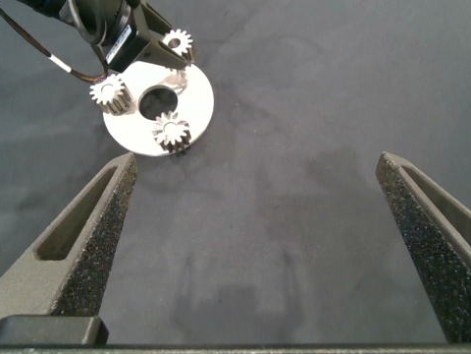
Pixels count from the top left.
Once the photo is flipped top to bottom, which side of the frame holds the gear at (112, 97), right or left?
Left.
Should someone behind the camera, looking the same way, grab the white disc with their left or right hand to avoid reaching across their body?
Left.
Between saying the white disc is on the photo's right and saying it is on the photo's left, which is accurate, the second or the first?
The second.
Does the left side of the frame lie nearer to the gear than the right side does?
Yes.
